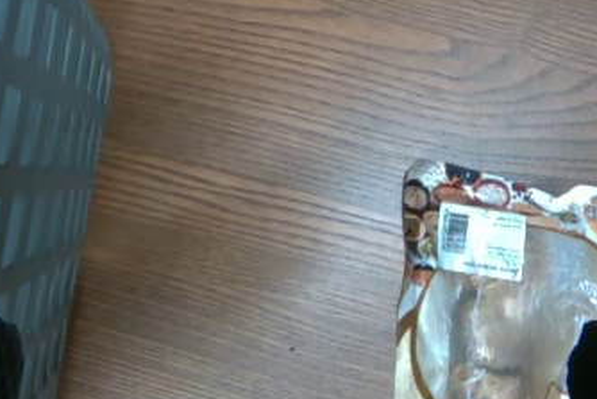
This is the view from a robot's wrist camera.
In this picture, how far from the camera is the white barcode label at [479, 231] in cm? Maybe 33.9 centimeters.
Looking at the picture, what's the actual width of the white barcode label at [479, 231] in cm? roughly 4.8 centimeters
